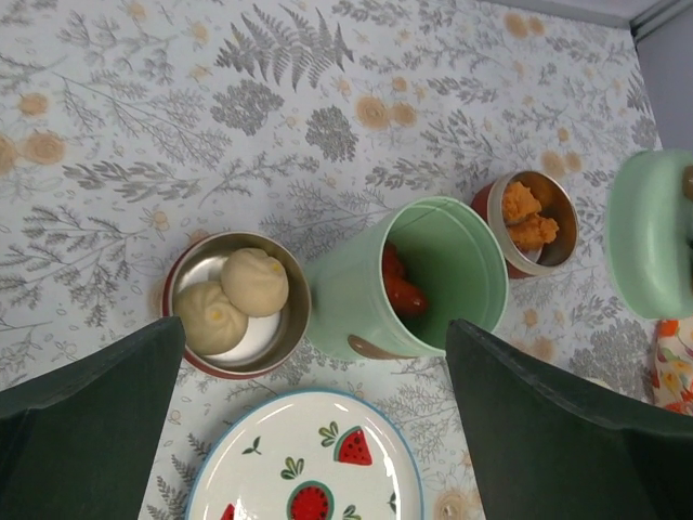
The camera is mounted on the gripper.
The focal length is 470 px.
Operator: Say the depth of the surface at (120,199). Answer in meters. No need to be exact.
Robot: About 0.38 m from the camera.
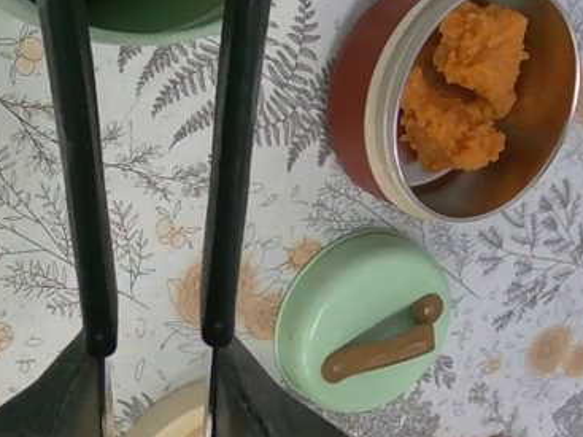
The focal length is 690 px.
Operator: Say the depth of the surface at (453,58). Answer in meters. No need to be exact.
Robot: About 0.35 m from the camera.
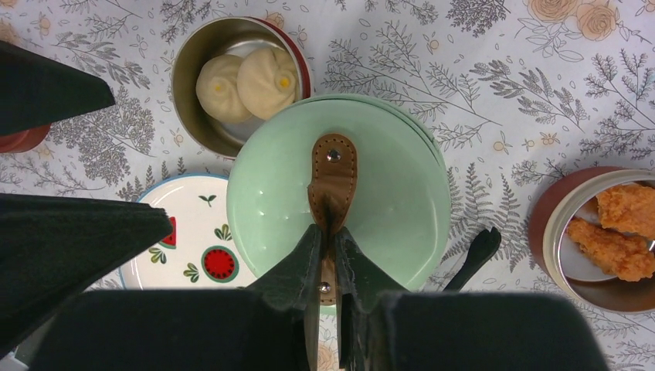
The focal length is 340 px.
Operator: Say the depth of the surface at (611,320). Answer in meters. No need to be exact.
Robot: About 0.32 m from the camera.
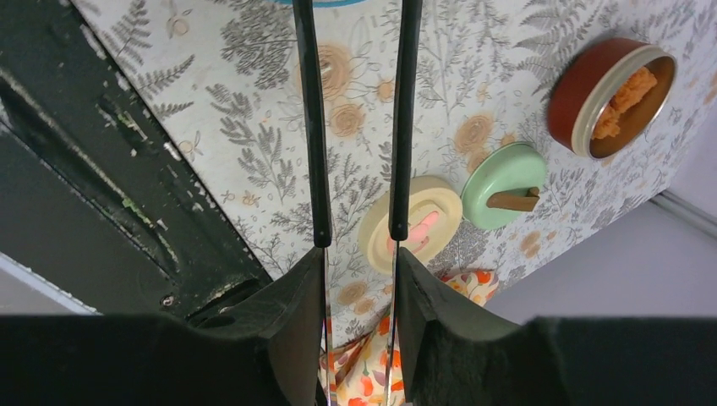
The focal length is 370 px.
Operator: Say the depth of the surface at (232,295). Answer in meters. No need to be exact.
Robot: About 0.33 m from the camera.
